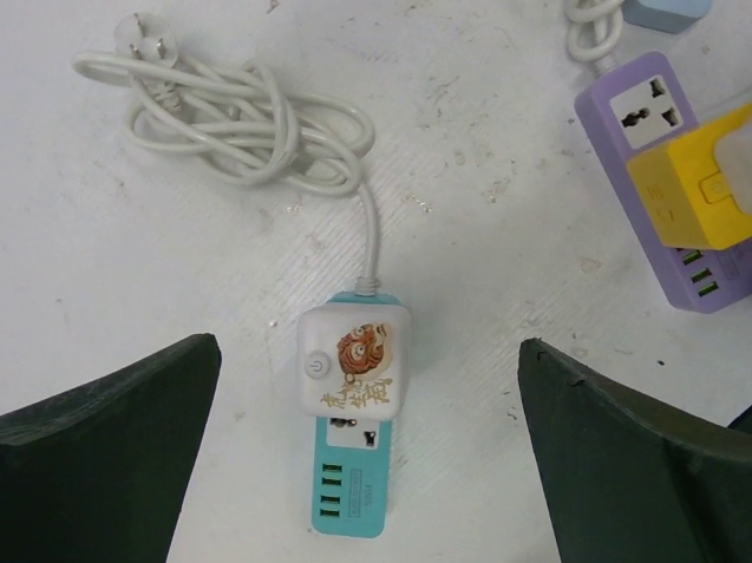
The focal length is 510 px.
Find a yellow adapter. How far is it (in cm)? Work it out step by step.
Pixel: (701, 223)
Endpoints: (689, 132), (738, 242)
Size in pixels = √((738 - 689)² + (242 - 132)²) = 120 px
Physical size ≈ 5.9 cm
Depth = focal length · physical size / size in pixels = 510 · 5.9 / 120 = 25.1 cm
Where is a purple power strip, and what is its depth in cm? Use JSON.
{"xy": [698, 292], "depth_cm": 31.1}
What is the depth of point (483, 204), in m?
0.341
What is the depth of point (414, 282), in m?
0.349
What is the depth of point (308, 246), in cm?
35.1
